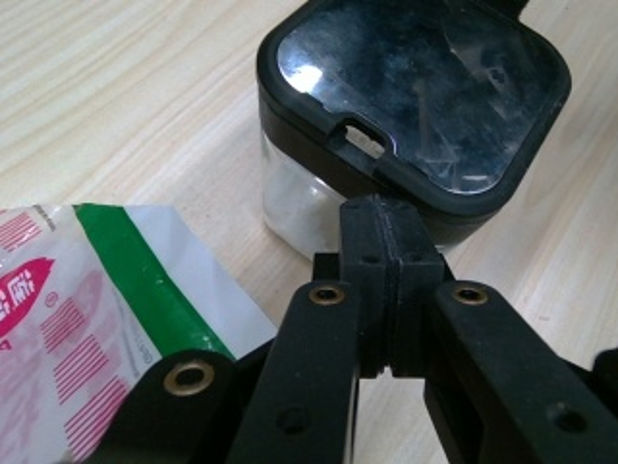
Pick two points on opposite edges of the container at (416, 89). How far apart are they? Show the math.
Actual span: about 8.0 cm
Edge pixels: (262, 131), (557, 115)
Apparent span = sqrt((557 - 262)^2 + (131 - 115)^2) = 295 px
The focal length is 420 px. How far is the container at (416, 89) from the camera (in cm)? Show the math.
Distance from the camera = focal length * actual span / apparent span = 420 * 8.0 / 295 = 11.4 cm
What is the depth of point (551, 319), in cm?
18.7
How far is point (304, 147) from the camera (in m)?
0.107
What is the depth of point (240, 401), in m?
0.064
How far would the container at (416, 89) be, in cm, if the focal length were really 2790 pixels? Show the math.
Distance from the camera = focal length * actual span / apparent span = 2790 * 8.0 / 295 = 75.7 cm
